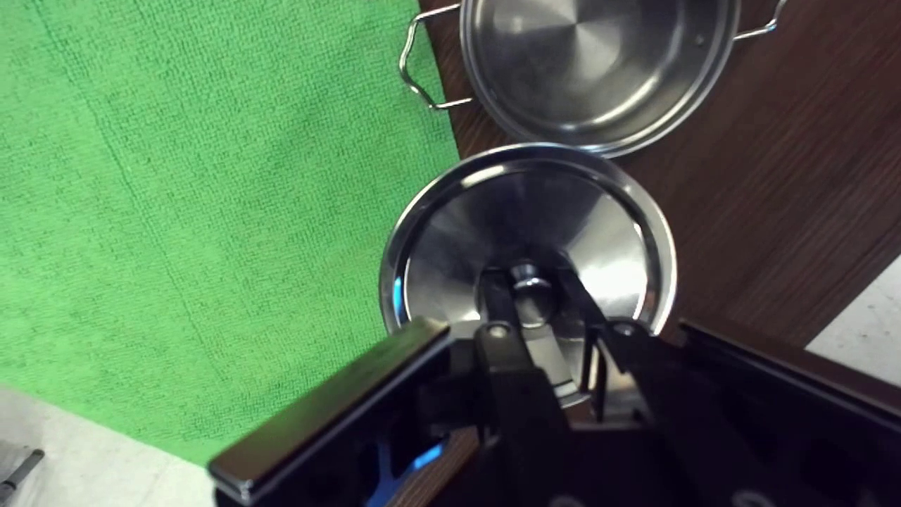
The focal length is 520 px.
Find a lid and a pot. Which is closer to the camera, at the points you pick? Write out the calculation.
Lid: at (479, 225), depth ≈ 17.3 cm
Pot: at (578, 63), depth ≈ 21.3 cm
Depths: 17.3 < 21.3
Answer: lid
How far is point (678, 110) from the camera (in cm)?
20.4
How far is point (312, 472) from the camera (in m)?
0.09
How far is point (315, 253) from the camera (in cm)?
24.5
